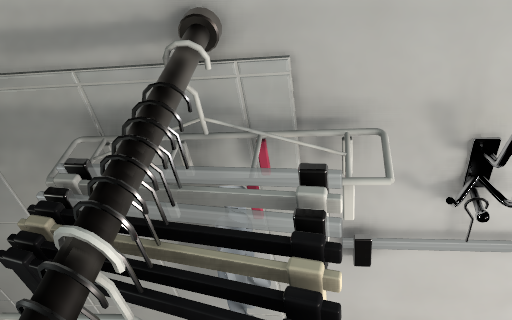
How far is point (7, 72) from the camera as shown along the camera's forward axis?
0.539m

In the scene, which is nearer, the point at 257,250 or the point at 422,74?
the point at 257,250

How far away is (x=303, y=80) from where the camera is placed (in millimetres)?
489

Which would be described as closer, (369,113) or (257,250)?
(257,250)

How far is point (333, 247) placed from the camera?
1.046 feet

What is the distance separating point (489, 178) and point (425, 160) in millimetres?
82

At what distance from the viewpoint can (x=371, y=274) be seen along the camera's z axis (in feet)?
2.341

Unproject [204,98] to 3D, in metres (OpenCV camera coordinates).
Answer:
(-0.061, -0.073, 0.517)

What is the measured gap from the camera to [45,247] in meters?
0.360

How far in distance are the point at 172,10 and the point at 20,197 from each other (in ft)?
1.426

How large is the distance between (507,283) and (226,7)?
0.599m

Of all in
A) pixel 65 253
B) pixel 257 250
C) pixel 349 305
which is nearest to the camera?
pixel 65 253

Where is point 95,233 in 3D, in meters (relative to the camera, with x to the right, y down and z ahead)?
(-0.090, 0.041, 0.242)

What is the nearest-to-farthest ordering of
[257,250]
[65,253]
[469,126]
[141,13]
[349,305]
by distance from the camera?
[65,253] < [257,250] < [141,13] < [469,126] < [349,305]

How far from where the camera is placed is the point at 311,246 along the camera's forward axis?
0.319 meters

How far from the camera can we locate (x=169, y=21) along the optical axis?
464mm

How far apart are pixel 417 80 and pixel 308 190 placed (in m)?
0.206

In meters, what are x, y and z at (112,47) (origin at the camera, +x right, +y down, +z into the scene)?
(-0.164, -0.128, 0.495)

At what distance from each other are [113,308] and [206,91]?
0.604m

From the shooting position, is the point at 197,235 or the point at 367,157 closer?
the point at 197,235

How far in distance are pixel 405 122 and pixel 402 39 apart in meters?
0.106

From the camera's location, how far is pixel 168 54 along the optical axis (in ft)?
1.338

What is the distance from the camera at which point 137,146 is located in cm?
29.7
